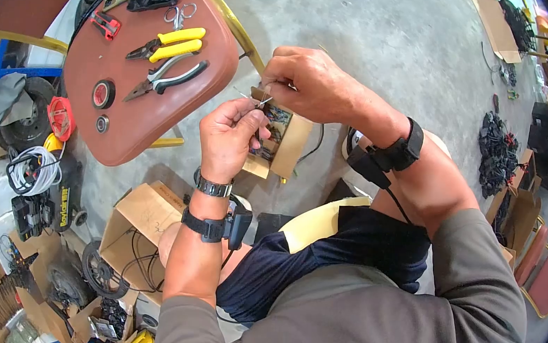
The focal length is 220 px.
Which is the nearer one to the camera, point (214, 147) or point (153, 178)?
point (214, 147)

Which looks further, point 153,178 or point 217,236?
point 153,178

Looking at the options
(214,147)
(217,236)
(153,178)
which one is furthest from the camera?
(153,178)

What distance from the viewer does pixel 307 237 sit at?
0.53m

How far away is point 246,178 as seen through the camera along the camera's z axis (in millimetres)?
803

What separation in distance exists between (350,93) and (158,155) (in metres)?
0.79

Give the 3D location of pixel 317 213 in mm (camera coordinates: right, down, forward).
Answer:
(113, 110, 548)

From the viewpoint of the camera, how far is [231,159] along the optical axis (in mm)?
268

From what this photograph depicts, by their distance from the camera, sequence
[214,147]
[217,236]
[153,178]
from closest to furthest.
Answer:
[214,147] < [217,236] < [153,178]

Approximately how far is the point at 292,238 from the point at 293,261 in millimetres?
86

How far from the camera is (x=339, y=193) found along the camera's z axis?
2.709 feet

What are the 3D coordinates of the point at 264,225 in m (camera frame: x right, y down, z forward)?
(-0.032, 0.190, 0.742)

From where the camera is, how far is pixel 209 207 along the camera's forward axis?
0.940 ft

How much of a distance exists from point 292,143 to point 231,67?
0.35 m

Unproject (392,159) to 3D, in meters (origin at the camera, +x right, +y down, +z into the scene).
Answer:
(0.150, -0.015, 0.242)

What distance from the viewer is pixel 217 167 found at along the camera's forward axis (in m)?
0.27

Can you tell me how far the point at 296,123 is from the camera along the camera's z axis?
0.62 metres

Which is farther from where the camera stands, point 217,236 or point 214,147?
point 217,236

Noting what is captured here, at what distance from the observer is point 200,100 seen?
1.064ft

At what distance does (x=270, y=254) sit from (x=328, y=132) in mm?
477

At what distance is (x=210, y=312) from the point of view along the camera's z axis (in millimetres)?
268

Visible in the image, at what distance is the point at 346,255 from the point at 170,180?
72.0 centimetres

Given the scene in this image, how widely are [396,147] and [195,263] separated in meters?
0.32
